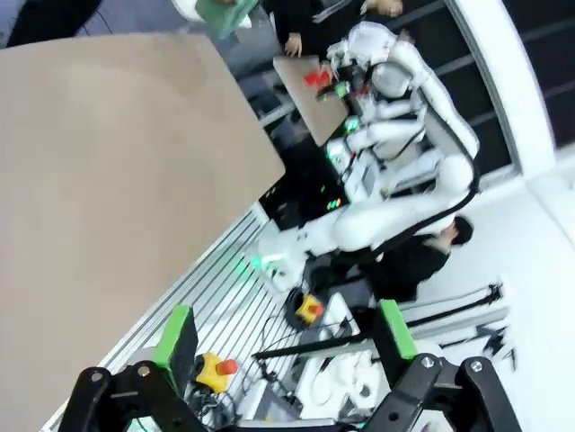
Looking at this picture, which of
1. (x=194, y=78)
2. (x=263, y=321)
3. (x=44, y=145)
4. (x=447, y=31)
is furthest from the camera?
(x=447, y=31)

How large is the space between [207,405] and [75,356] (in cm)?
39.0

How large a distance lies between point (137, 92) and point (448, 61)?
3548 mm

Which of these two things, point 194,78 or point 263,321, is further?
point 263,321

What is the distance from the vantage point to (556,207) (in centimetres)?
265.5

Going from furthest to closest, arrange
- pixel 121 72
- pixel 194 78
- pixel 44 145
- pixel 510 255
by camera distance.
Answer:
pixel 510 255
pixel 194 78
pixel 121 72
pixel 44 145

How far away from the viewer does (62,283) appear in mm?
415

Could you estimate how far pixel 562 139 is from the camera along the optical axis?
2985mm

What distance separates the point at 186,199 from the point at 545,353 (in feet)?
8.354

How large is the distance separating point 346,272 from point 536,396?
5.897 ft

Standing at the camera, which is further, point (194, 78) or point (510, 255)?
point (510, 255)

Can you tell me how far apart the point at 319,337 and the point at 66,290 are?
0.938 metres

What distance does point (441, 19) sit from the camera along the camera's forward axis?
2.825 m

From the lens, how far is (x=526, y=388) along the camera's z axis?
1604 millimetres

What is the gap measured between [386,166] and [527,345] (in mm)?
2019

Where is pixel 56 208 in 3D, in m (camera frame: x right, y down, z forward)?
(-0.379, -0.021, 0.443)

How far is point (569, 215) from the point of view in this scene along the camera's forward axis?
244.7cm

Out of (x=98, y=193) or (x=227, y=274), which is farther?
(x=227, y=274)

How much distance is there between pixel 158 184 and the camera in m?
0.657

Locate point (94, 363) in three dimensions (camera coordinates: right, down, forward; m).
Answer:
(-0.299, 0.220, 0.413)

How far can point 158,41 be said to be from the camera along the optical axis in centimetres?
78.9

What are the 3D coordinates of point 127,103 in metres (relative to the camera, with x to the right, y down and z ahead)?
(-0.357, -0.264, 0.638)

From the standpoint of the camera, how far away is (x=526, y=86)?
283.5 cm
